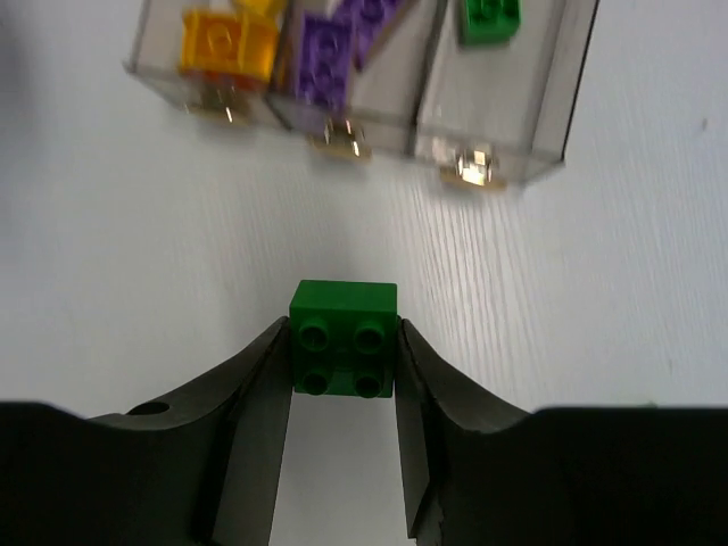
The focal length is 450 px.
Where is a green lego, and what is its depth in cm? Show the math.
Location: (344, 339)
Opposite edges: (340, 395), (345, 282)
Size in pixels = √((345 - 340)² + (395 - 282)²) = 113 px
Real size ≈ 3.6 cm
Distance from the camera = focal length × real size / size in pixels = 450 × 3.6 / 113 = 14.3 cm
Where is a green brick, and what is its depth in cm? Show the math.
Location: (489, 19)
Opposite edges: (458, 23), (520, 23)
Size in pixels = 520 - 458 = 62 px
Real size ≈ 3.6 cm
Distance from the camera = focal length × real size / size in pixels = 450 × 3.6 / 62 = 26.1 cm
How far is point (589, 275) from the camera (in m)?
0.283
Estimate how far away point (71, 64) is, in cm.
30.6
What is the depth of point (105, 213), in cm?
30.6
